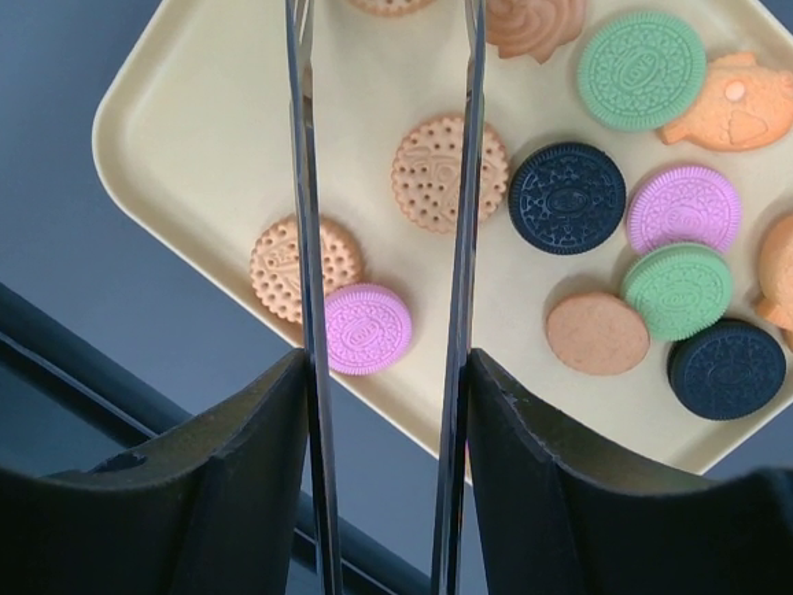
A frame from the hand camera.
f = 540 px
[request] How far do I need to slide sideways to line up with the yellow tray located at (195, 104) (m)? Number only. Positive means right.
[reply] -0.083
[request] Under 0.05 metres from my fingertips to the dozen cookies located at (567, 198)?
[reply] nope
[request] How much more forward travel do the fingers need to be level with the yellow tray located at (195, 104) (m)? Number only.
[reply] 0.125
